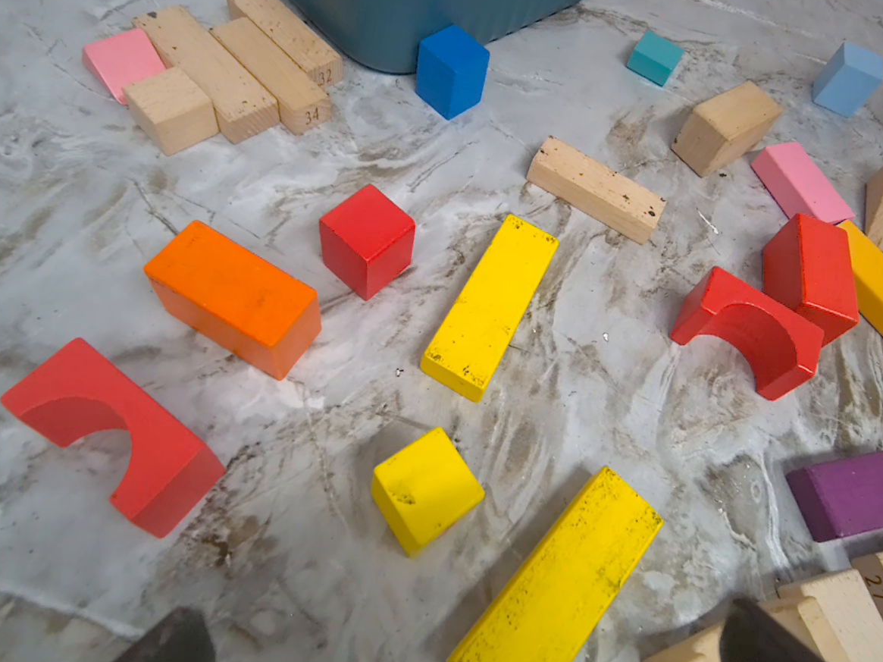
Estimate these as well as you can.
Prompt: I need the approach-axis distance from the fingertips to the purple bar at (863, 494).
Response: 10.1cm.

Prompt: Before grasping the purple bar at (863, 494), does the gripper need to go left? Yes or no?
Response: No

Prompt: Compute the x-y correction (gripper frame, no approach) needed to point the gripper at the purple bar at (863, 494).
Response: 16.7cm to the right; 6.4cm down.

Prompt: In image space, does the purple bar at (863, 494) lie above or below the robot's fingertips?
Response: Above.

